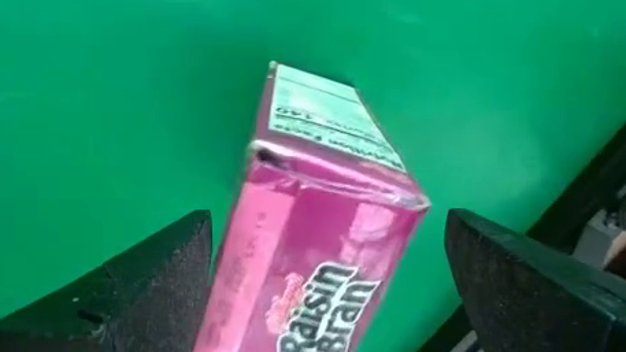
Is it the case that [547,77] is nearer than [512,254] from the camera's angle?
No

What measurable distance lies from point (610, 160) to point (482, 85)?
0.233 ft

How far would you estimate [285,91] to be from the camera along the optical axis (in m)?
0.153

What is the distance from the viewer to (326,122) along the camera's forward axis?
13.1 centimetres

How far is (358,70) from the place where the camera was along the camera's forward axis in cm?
20.7

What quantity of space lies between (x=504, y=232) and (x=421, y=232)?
0.143 m

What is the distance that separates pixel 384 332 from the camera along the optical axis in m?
0.254

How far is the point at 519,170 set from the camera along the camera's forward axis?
225 mm

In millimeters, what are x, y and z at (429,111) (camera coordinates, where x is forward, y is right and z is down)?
(214, 55, -31)

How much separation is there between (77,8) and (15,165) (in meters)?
0.087

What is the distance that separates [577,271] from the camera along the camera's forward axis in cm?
7.5

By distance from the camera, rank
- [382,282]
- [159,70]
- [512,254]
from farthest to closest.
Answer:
[159,70], [382,282], [512,254]

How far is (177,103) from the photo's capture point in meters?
0.210

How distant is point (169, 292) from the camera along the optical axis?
0.255 ft

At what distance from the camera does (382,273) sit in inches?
4.15

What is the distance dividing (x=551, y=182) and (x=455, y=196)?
0.048 m

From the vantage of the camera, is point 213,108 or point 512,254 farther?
point 213,108

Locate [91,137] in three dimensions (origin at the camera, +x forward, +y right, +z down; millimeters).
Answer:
(215, -110, -19)

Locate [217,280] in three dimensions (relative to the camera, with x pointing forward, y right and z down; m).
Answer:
(0.104, -0.022, 0.024)

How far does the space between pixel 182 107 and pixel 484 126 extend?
0.478 ft

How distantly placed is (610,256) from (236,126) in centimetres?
19.4

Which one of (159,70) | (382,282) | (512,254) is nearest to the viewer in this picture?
(512,254)

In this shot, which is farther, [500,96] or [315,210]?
[500,96]
